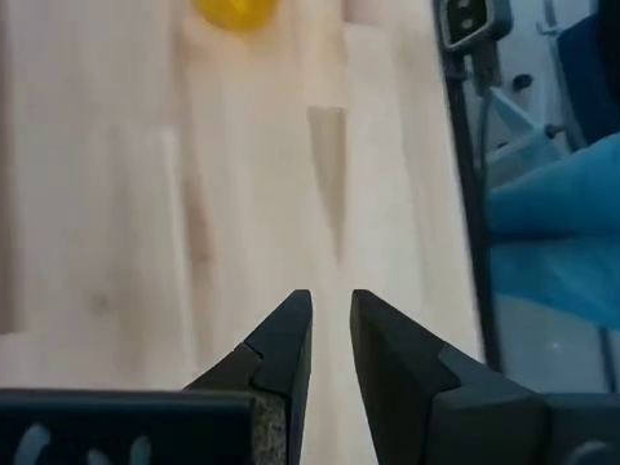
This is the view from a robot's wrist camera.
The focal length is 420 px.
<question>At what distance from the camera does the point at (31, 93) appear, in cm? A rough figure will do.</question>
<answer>23</answer>
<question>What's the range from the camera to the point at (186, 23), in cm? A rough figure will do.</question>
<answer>27</answer>
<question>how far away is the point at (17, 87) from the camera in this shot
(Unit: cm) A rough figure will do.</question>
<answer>23</answer>
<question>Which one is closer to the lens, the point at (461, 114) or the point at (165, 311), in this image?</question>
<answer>point at (165, 311)</answer>
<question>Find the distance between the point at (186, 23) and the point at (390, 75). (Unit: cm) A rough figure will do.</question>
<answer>16</answer>
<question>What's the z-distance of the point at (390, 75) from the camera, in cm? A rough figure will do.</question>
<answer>34</answer>
